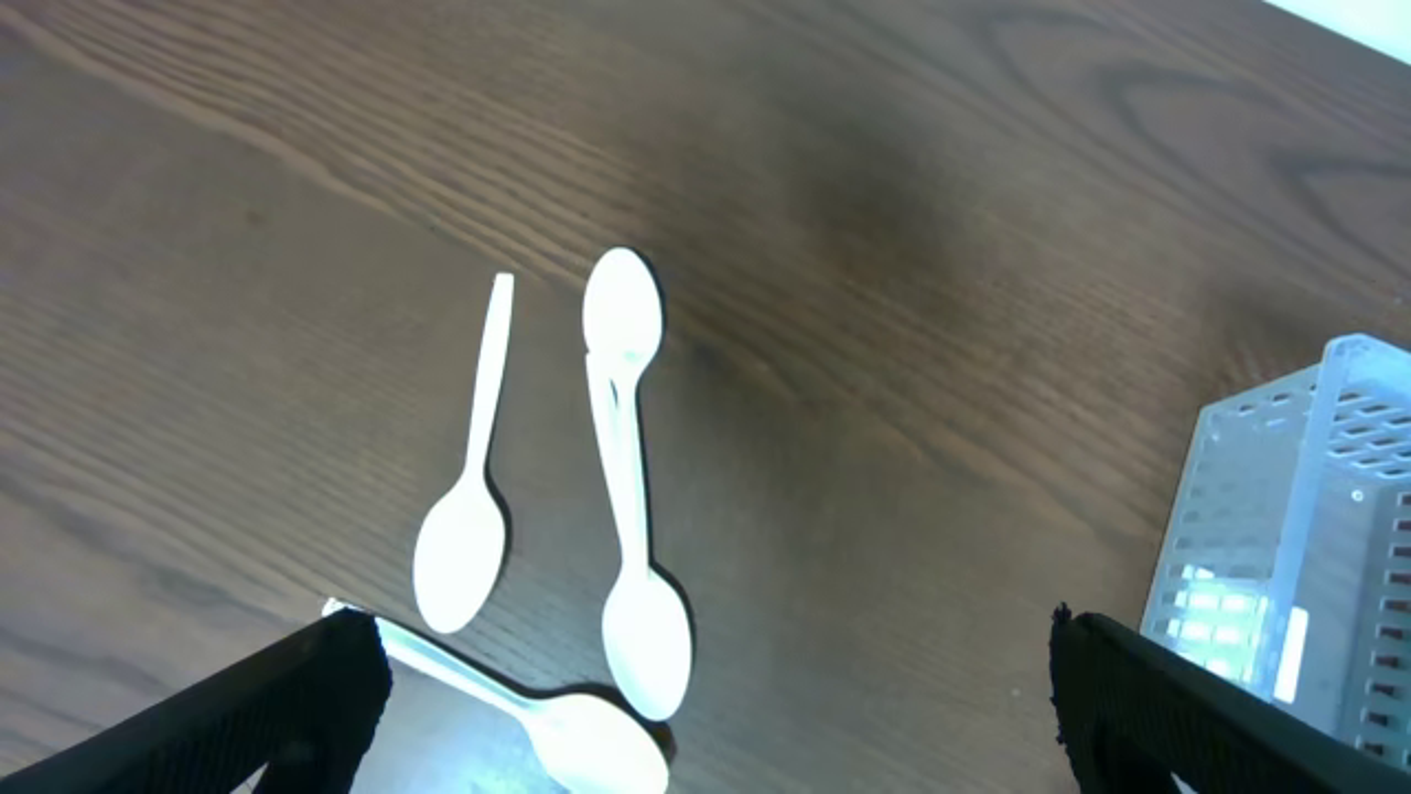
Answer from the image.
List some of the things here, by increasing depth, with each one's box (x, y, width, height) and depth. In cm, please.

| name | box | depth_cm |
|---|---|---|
| white plastic basket | [1142, 335, 269, 435] | 27.2 |
| white plastic spoon | [375, 615, 293, 179] | 31.1 |
| white plastic spoon | [584, 247, 108, 474] | 32.2 |
| white plastic spoon | [412, 273, 102, 360] | 32.4 |

